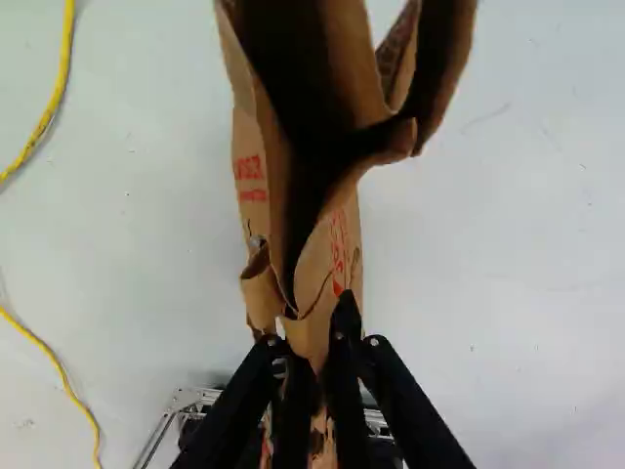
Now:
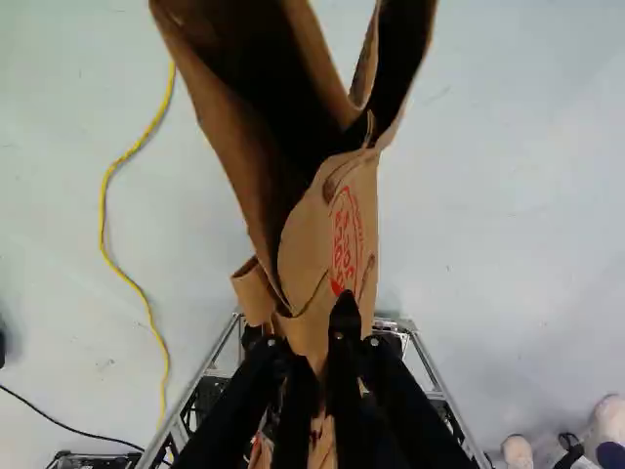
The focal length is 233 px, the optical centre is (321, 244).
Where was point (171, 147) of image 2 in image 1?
[69, 162]
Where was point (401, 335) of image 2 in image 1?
hidden
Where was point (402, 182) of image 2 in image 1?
[424, 237]
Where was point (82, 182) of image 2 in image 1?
out of view
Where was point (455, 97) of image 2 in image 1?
[520, 119]
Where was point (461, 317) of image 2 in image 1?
[478, 403]
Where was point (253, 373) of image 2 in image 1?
on the gripper
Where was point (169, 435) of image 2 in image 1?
out of view
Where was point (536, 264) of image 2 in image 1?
[582, 347]
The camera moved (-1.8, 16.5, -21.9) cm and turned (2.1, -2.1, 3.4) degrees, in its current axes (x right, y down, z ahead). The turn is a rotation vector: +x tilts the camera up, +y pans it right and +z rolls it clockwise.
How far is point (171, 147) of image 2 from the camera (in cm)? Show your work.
In image 1: (69, 162)
Lens distortion: too large to triangulate
Depth ≈ 62.5 cm
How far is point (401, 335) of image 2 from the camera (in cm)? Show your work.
In image 1: hidden, so can't triangulate
Depth ≈ 69.1 cm
